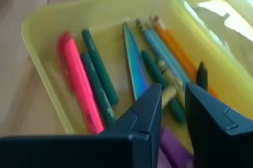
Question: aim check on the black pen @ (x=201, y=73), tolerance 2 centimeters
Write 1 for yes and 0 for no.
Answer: 0

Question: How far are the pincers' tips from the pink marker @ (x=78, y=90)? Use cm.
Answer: 8.0 centimeters

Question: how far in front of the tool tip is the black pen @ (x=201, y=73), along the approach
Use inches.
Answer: 2.8 inches

